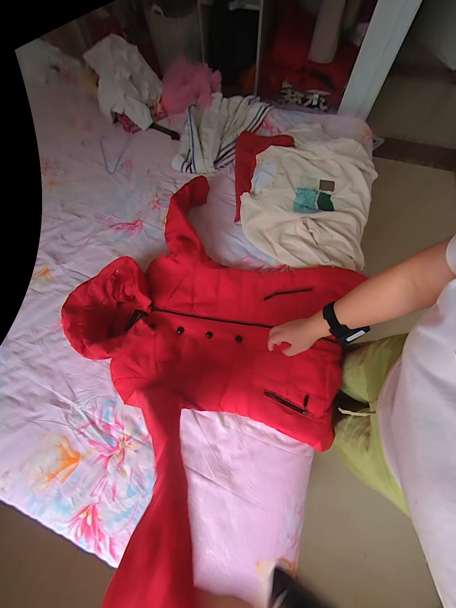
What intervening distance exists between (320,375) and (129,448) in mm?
540

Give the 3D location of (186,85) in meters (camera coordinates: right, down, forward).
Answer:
(-0.185, -0.974, 0.984)

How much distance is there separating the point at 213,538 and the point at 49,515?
0.390m

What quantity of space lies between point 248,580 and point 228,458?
223mm

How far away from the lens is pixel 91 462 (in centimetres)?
55.3

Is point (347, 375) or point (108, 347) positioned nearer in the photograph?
point (108, 347)

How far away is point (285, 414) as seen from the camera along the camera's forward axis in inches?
22.07

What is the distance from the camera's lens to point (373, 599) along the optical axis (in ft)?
2.589

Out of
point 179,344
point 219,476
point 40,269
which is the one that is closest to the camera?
point 219,476

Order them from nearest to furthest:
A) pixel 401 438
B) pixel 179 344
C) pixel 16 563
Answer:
pixel 401 438
pixel 179 344
pixel 16 563

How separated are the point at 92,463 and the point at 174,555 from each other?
521mm

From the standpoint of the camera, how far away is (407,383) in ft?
0.831

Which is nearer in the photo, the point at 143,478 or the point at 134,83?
the point at 143,478

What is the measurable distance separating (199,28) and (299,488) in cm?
208.7

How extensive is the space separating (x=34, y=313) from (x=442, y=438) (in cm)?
97.5

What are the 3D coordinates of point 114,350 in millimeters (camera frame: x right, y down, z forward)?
(-298, 123, 580)

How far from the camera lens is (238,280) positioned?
72.0 cm

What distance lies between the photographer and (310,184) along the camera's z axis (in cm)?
85.4

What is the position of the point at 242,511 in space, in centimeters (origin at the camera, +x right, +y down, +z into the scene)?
(3.4, 47.7, 50.9)

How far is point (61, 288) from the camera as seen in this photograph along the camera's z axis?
751 mm

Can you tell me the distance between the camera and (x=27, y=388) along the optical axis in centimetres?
63.1

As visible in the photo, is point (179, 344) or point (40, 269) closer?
point (179, 344)

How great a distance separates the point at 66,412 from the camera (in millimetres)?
601
